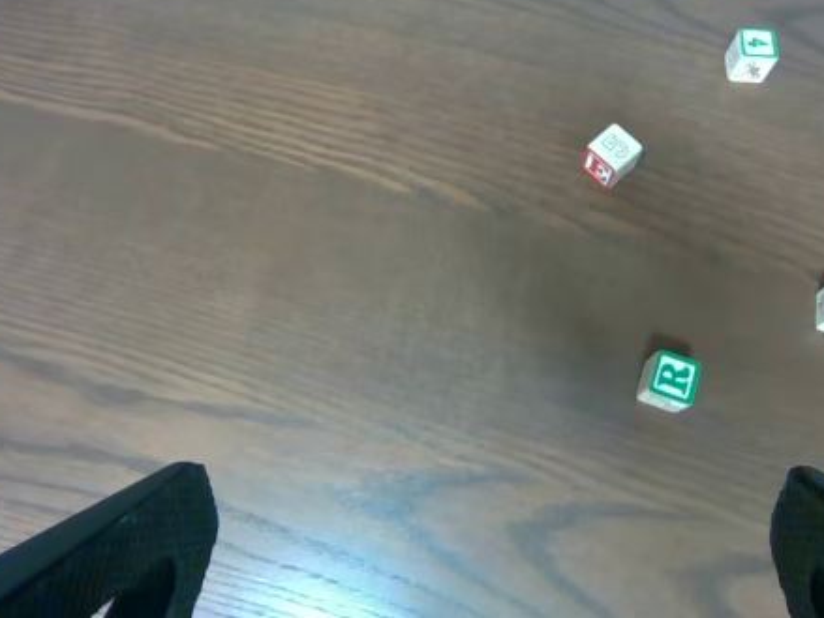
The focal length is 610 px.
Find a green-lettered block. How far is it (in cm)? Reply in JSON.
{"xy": [669, 382], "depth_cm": 39.0}
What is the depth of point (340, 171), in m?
0.472
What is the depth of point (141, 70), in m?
0.502
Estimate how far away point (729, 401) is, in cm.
41.6
